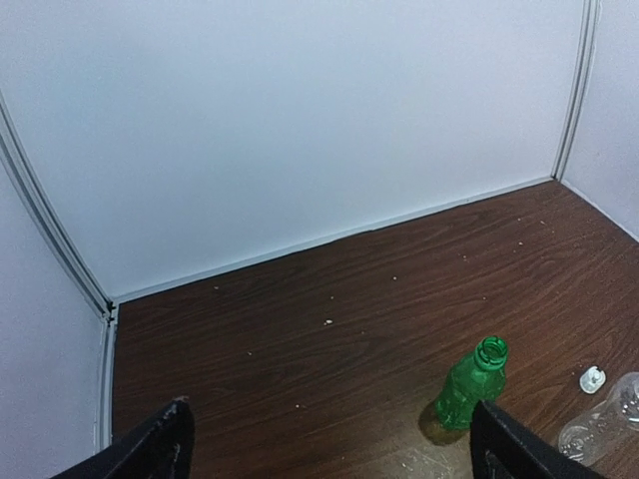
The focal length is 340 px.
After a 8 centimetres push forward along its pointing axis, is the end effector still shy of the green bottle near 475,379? yes
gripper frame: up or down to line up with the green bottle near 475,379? down
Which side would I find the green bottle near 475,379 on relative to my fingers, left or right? right
